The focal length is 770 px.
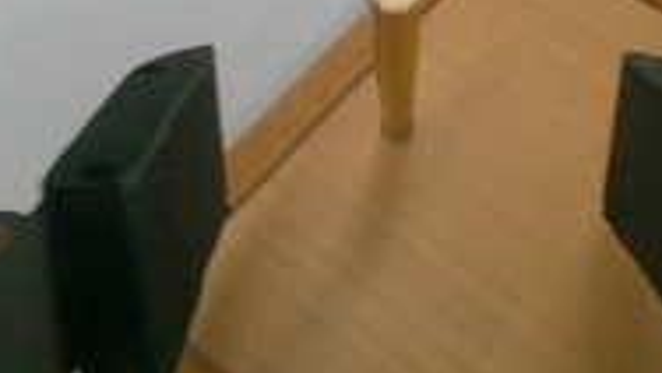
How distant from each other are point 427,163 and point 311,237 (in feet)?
0.094

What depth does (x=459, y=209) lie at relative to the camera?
14.6 cm

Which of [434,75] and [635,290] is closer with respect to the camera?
[635,290]

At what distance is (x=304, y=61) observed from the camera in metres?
0.168

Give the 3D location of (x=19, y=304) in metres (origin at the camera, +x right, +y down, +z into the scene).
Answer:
(-0.026, 0.010, 0.067)

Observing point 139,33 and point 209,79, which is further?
point 139,33

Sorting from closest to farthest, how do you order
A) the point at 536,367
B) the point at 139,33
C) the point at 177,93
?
the point at 177,93 < the point at 536,367 < the point at 139,33

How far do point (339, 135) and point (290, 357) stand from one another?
46mm

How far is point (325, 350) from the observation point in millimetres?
139

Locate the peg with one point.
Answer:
(396, 43)

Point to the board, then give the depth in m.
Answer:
(603, 300), 0.132 m

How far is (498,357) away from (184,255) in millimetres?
61

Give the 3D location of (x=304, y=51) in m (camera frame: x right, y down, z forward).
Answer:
(-0.006, -0.030, 0.170)

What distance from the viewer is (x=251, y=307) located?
0.462ft

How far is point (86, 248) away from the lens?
79 mm

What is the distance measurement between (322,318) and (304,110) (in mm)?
45

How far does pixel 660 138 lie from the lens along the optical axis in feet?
0.319

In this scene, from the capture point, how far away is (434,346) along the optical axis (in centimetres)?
13.3

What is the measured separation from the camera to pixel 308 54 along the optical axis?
169mm
